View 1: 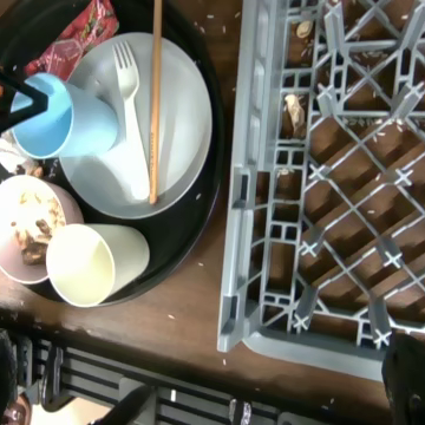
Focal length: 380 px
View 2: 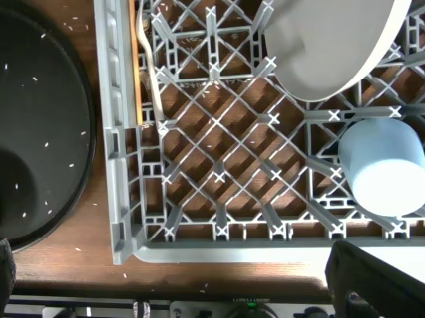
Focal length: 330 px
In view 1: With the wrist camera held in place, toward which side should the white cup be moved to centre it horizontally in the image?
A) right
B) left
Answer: A)
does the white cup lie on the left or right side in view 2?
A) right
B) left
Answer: A)
